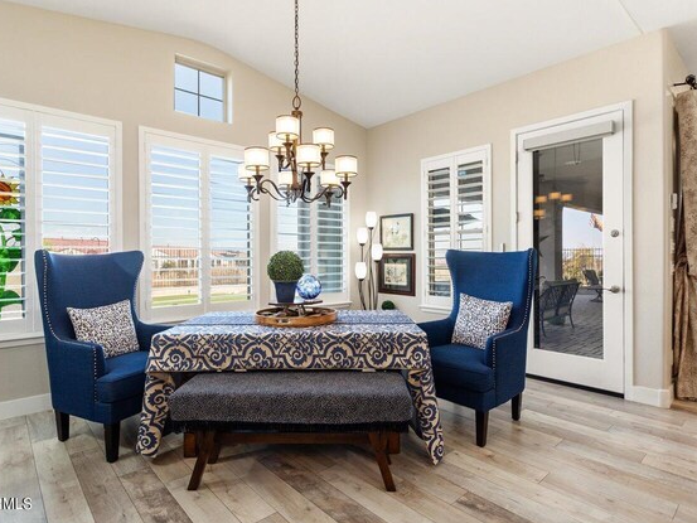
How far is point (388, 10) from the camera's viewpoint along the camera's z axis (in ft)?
10.6

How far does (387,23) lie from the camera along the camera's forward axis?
11.1 feet

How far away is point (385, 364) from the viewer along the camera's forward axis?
2322 mm

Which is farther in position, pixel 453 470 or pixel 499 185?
pixel 499 185

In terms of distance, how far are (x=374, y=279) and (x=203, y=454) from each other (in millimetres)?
3582

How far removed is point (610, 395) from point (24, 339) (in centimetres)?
479

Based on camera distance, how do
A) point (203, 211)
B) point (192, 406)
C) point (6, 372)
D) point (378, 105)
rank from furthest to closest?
1. point (378, 105)
2. point (203, 211)
3. point (6, 372)
4. point (192, 406)

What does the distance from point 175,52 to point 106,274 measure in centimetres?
227

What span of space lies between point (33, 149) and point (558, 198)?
4.47m

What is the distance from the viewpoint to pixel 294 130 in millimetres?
2451

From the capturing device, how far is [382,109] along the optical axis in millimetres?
4921

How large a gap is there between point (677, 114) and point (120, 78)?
4.79 metres

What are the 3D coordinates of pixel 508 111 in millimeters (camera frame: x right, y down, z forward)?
(1597, -1498, 3988)

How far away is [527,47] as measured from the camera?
3.47 m

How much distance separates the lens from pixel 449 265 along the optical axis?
3445 mm

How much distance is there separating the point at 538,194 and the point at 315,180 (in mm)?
2516

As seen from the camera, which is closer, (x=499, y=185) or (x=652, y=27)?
(x=652, y=27)

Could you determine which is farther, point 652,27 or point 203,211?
point 203,211

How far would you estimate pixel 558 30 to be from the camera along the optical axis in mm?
3230

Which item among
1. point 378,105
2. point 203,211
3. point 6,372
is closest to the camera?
point 6,372

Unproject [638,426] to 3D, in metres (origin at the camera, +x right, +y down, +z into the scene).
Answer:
(2.03, 1.15, 2.81)

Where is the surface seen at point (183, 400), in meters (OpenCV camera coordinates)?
(-0.85, 0.71, 2.05)

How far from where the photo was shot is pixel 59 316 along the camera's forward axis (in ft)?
8.73
